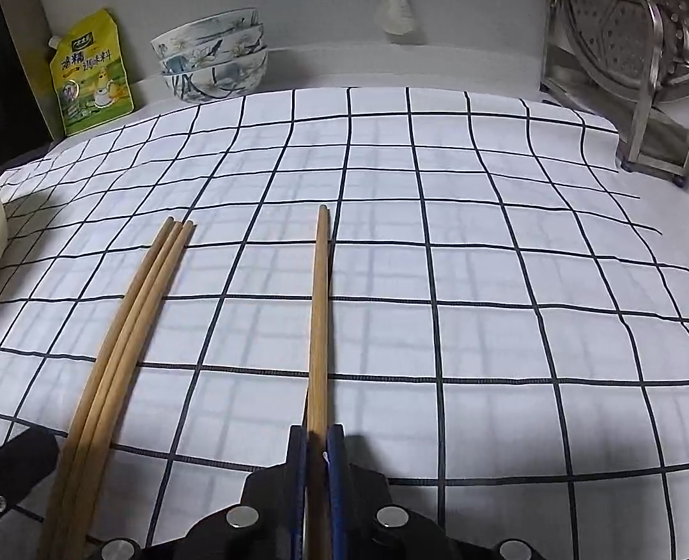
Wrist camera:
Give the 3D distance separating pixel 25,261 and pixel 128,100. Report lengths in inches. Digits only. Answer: 13.0
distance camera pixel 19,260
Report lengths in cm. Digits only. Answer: 22.5
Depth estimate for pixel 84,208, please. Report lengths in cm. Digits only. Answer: 26.0
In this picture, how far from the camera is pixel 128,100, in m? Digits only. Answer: 0.446
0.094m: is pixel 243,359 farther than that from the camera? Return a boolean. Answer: true
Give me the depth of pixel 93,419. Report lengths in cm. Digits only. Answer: 12.6
